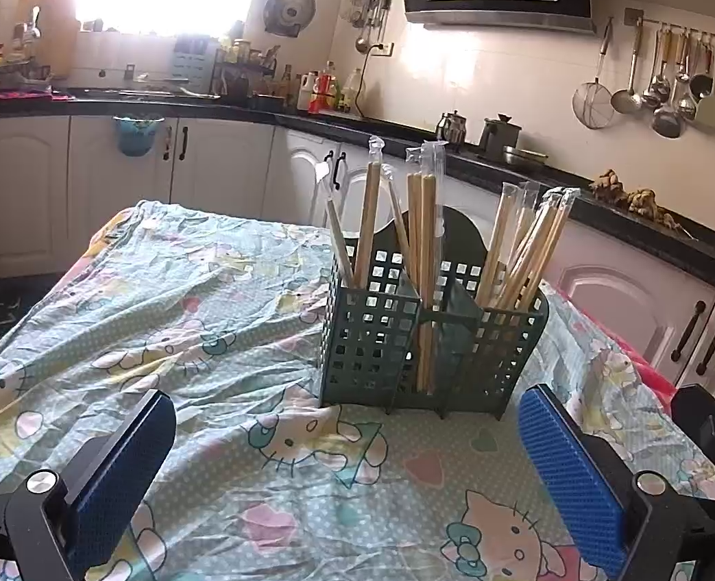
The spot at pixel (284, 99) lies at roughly 198.4 centimeters from the camera.
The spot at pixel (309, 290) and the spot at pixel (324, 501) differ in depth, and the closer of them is the spot at pixel (324, 501).
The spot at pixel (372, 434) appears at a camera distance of 31.1 centimeters.
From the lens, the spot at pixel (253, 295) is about 48.6 centimeters away.
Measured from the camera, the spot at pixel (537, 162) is 113.2 centimeters away.
